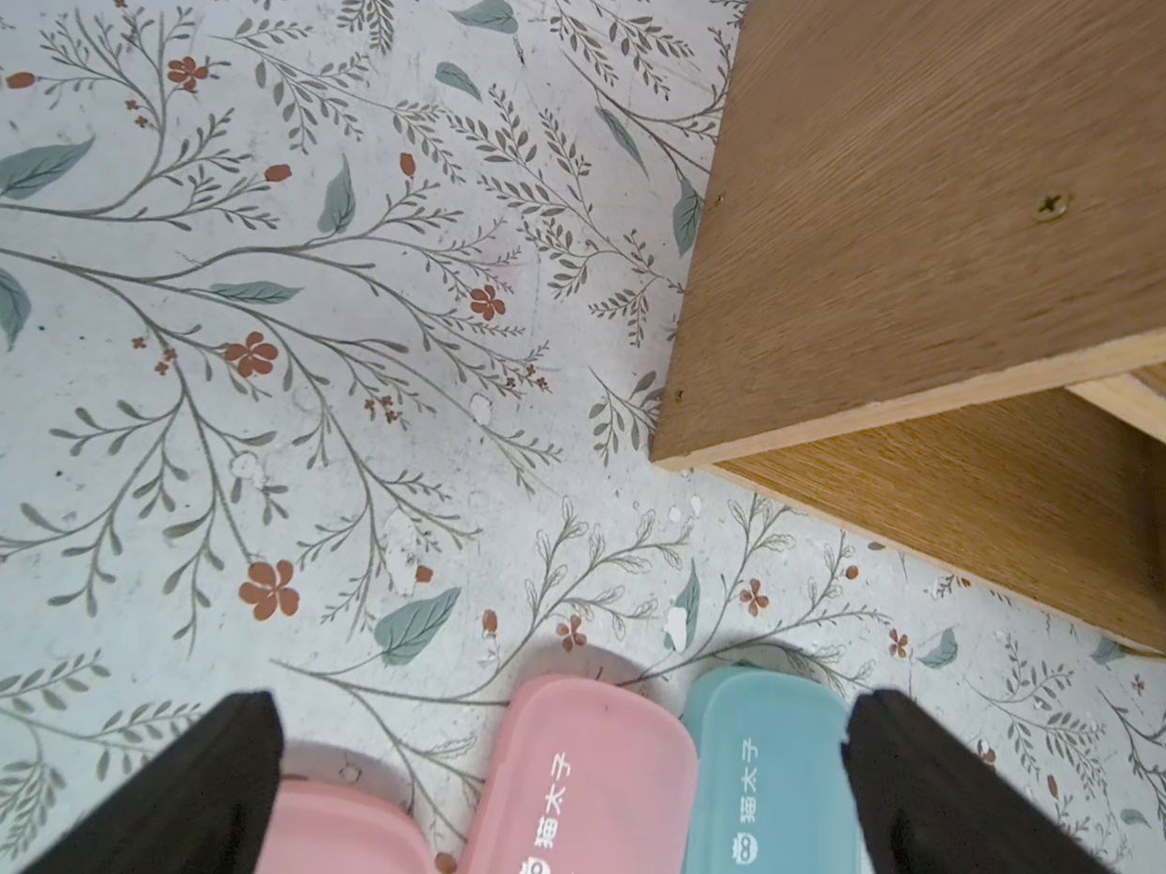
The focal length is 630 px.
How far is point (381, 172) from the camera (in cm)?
25.6
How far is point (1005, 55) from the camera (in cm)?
16.1
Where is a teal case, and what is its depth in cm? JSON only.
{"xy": [771, 852], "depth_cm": 22.9}
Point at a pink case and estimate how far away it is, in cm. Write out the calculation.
Pixel: (596, 766)
Edge pixels: (481, 801), (685, 839)
Apparent span = √((685 − 481)² + (839 − 801)²) = 208 px
Physical span ≈ 7.4 cm
Distance from the camera = focal length × physical span / apparent span = 630 × 7.4 / 208 = 22.4 cm
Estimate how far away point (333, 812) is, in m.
0.187
